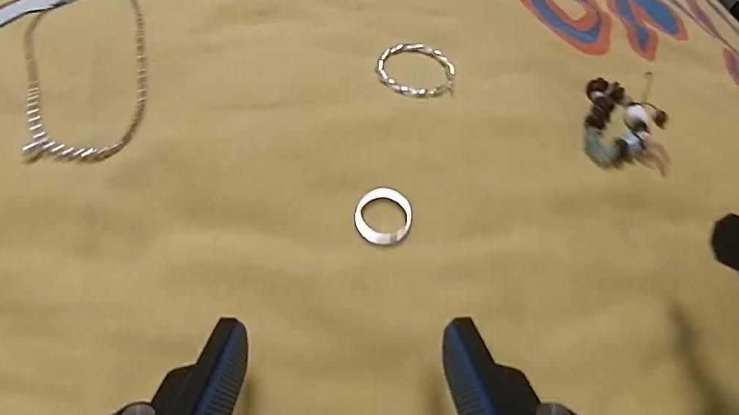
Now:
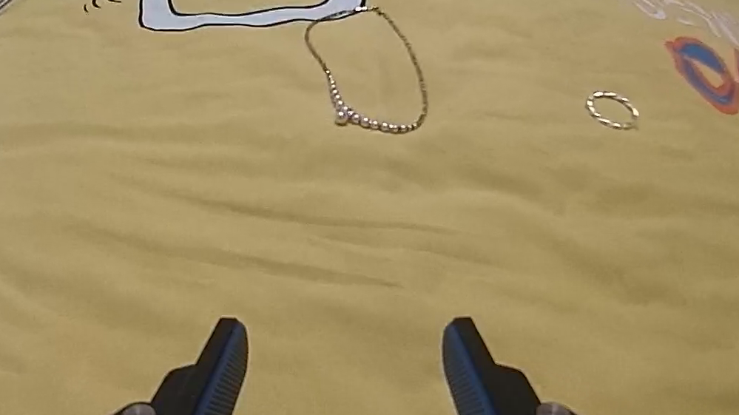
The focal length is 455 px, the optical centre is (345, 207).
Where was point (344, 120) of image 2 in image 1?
[35, 154]
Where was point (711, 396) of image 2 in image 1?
out of view
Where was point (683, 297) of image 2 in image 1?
[525, 360]
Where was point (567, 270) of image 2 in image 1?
[328, 350]
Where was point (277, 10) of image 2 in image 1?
[11, 5]
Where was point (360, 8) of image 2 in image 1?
out of view
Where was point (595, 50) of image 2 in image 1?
out of view
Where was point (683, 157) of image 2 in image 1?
[528, 128]
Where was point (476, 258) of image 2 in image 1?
[187, 349]
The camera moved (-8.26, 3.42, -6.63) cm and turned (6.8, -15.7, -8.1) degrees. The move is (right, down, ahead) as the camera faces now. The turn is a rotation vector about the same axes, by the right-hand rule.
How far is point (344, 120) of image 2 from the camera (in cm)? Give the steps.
Match in image 1: (35, 154)
Lens distortion: too large to triangulate
Depth by eye ≈ 27.0 cm
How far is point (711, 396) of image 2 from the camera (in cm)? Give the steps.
Match in image 1: out of view, so can't triangulate
Depth by eye ≈ 14.7 cm
